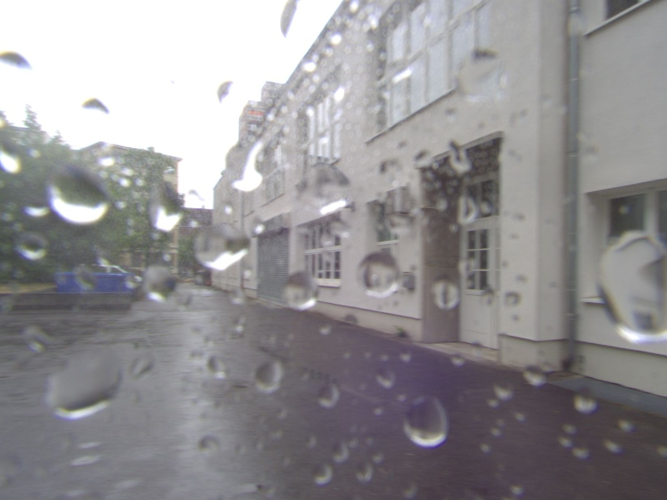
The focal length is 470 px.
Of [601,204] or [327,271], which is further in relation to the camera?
[327,271]

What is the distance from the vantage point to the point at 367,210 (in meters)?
12.1

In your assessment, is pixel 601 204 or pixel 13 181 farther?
pixel 13 181

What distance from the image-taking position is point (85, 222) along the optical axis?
24.4 m

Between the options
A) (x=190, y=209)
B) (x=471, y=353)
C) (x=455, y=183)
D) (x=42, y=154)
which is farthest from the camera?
(x=190, y=209)

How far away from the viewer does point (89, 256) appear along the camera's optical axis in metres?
26.3

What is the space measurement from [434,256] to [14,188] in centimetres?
2267

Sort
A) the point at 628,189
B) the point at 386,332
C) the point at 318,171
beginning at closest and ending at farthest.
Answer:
1. the point at 628,189
2. the point at 386,332
3. the point at 318,171

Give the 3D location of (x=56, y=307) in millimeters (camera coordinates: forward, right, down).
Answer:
(15450, -9143, 1848)

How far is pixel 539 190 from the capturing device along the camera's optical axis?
660 cm

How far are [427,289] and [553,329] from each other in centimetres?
309

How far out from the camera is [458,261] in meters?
9.55

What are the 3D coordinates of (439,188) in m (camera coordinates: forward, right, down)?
(9.52, 2.18, -1.21)

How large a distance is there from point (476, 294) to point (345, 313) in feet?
16.2

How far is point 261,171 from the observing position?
24.5 meters

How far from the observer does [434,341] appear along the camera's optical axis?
9.36 metres

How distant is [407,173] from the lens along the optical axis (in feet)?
32.9

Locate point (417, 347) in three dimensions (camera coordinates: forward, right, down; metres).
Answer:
(8.91, 1.64, 1.81)

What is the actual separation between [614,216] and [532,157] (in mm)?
1442

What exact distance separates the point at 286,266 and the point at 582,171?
46.6ft

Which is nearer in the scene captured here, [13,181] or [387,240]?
[387,240]

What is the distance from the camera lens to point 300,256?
18.2 m

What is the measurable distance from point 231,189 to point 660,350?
3132 cm
